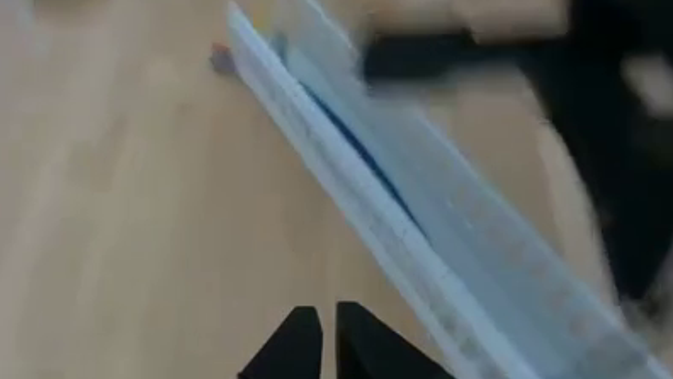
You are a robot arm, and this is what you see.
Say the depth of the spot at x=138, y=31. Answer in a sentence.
I'd say 405 millimeters.
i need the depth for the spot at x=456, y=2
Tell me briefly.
Estimated at 456 millimeters.
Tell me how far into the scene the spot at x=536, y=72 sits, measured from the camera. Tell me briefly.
Looks like 187 millimeters.
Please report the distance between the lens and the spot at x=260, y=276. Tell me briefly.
Close to 286 millimeters.
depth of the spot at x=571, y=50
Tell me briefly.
Looks like 183 millimeters.
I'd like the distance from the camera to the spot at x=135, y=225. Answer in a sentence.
Its depth is about 297 millimeters.
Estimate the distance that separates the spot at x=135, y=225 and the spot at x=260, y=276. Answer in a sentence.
That's roughly 78 millimeters.
